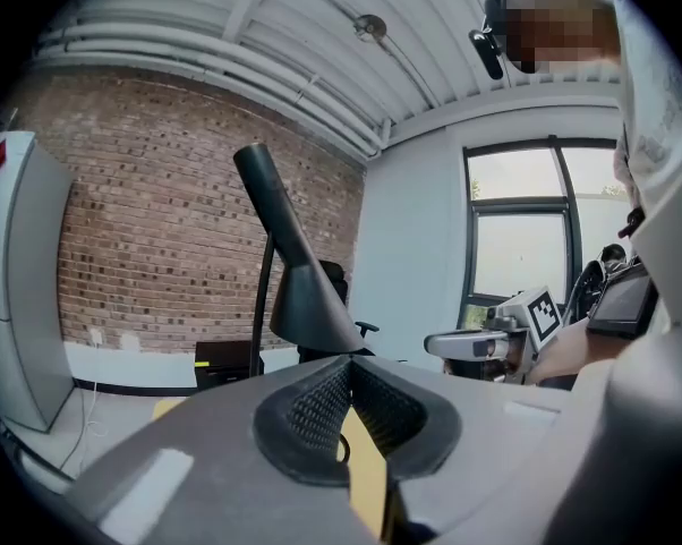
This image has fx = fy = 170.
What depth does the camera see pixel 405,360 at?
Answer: 4.5 feet.
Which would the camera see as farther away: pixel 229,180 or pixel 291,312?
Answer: Pixel 229,180.
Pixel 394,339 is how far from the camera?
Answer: 5.0 feet.
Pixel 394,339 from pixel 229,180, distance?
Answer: 6.4 feet.
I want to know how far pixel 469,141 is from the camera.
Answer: 3.9 feet.
